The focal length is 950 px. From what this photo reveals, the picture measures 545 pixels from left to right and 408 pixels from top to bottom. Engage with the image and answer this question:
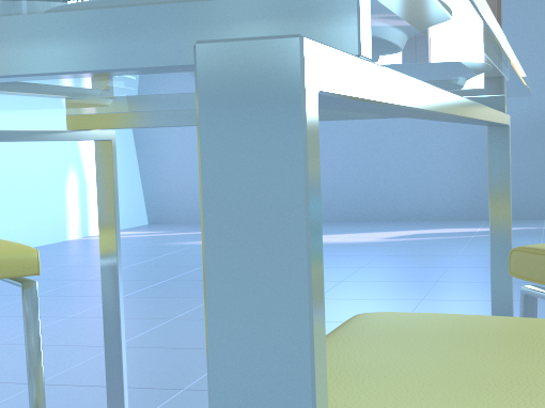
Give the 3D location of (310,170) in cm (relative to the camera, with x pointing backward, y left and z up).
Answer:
(-26, -1, 1)

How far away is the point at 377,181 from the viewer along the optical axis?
6.01 meters

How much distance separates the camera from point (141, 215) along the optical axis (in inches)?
253

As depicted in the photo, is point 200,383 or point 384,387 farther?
point 200,383

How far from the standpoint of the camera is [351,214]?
6081 millimetres

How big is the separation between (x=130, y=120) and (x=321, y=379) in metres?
1.20

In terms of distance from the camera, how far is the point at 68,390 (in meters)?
2.09

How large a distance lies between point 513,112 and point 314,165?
5692mm

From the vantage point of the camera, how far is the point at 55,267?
14.1 ft

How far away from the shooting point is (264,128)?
26cm

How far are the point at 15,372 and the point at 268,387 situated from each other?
2.13 m

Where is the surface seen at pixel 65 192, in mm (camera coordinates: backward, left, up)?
(-5536, 1197, 65)

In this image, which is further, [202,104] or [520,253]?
[520,253]

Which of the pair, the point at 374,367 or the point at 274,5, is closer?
the point at 274,5

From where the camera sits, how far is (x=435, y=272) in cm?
366

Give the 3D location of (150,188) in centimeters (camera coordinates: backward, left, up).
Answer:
(-647, 83, 11)

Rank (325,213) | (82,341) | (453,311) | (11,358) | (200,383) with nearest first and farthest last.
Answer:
(200,383) < (11,358) < (82,341) < (453,311) < (325,213)

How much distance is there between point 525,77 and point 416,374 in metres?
0.52

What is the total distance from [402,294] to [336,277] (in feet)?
1.64

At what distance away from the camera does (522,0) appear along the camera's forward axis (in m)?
5.68

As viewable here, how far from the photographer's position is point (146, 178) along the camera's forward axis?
6.47m

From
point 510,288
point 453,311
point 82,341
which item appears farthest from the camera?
point 453,311

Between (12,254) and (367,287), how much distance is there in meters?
2.09
